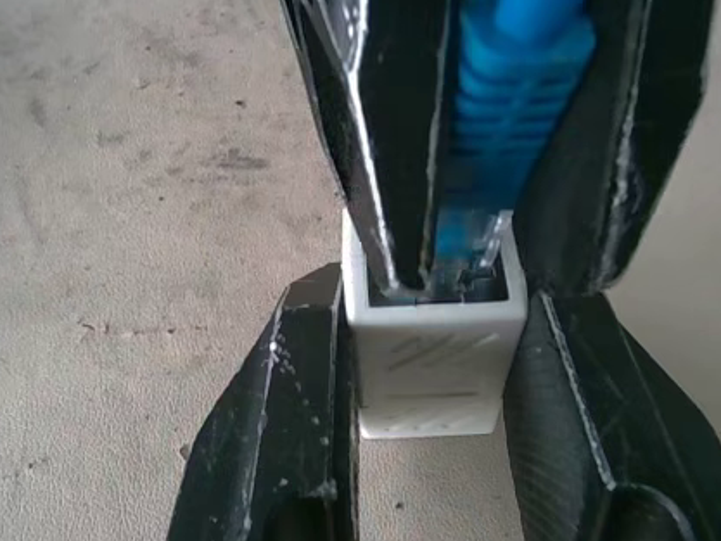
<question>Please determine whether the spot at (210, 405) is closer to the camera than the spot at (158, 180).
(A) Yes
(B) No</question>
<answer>A</answer>
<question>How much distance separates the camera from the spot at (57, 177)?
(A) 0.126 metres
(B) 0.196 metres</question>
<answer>A</answer>
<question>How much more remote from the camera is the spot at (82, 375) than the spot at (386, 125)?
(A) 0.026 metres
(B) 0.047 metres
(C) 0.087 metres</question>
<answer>B</answer>
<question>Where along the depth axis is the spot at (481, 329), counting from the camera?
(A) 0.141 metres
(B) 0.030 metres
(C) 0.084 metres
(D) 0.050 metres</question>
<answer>C</answer>
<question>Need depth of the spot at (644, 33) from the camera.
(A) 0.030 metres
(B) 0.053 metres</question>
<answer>B</answer>
